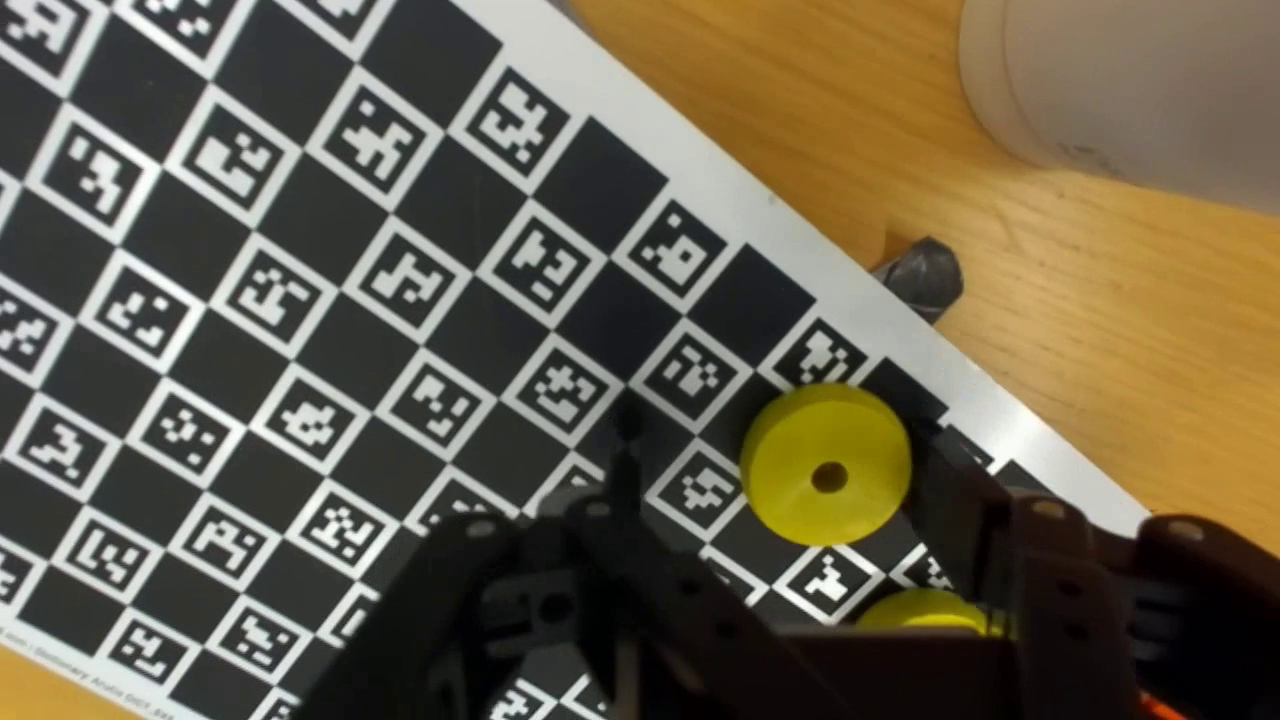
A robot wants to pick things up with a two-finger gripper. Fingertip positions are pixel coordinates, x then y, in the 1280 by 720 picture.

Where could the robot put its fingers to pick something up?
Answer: [[700, 509], [942, 400]]

